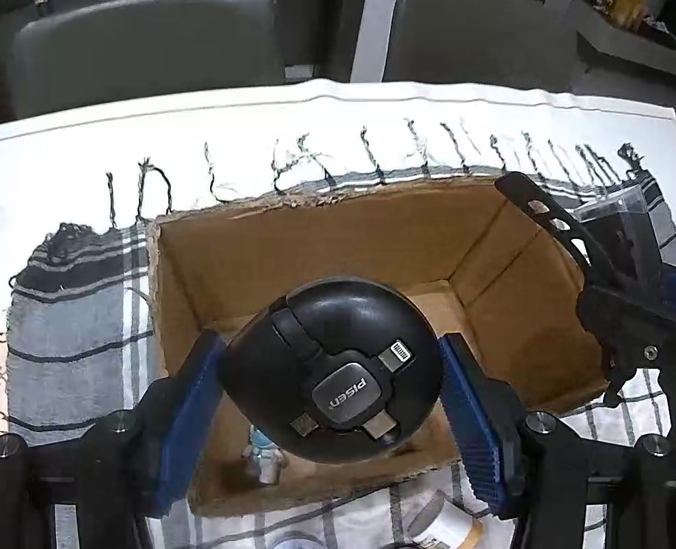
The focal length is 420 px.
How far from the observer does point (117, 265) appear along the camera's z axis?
0.346m

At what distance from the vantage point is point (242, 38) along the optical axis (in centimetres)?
44.4

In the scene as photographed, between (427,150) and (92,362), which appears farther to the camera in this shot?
(427,150)

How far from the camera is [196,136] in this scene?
43.2cm

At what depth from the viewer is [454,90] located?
0.532 metres

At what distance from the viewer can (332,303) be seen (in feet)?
0.339

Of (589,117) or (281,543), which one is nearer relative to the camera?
(281,543)

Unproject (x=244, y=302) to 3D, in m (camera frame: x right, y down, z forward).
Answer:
(-0.069, 0.022, 0.308)

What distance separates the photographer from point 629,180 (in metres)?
0.509

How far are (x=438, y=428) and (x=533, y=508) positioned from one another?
0.269 m

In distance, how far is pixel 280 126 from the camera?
453 mm

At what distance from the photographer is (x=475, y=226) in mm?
296

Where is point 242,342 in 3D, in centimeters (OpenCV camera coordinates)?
(-2.4, 1.8, 10.4)

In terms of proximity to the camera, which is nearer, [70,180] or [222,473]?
[222,473]

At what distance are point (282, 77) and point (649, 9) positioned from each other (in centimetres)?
315.0

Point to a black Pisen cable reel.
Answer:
[332, 372]

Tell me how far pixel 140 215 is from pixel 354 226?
23.7 cm

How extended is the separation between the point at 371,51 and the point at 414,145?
43.51 inches
